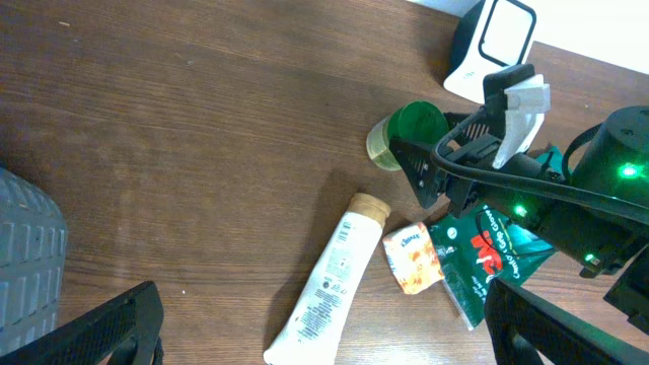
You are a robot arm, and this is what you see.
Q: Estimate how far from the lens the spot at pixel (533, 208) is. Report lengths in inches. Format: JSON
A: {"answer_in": 10.7}
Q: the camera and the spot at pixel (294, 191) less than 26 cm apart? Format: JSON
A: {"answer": false}
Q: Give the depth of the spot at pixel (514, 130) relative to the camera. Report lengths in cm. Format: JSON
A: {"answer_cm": 26.4}
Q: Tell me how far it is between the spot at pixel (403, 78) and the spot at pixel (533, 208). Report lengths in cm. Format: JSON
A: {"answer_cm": 26.7}
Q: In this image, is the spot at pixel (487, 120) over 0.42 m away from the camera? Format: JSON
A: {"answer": false}
